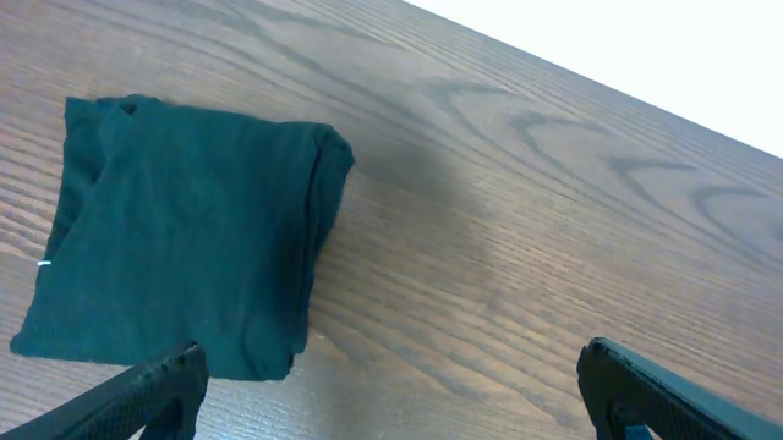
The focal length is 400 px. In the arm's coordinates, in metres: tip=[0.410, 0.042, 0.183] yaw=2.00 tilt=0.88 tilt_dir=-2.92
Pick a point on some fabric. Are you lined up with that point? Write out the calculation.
Fabric: at (202, 188)
Spot straight below the gripper: (322, 377)
Gap right in the picture ≈ -0.092 m
Gap up in the picture ≈ 0.116 m
Picture right, in the arm's axes = (cos(yaw), sin(yaw)) = (cos(2.00), sin(2.00)) = (-0.416, 0.909)
Picture up, in the arm's axes = (-sin(yaw), cos(yaw)) = (-0.909, -0.416)
Move = gap right · picture right + gap up · picture up = -0.092 · (-0.416, 0.909) + 0.116 · (-0.909, -0.416) = (-0.067, -0.132) m
Target = tip + move = (0.410, 0.042) + (-0.067, -0.132) = (0.343, -0.090) m
Length of the move = √((-0.067)² + (-0.132)²) = 0.148 m
Lined up (within 0.02 m)? 0.148 ≥ 0.02, so no
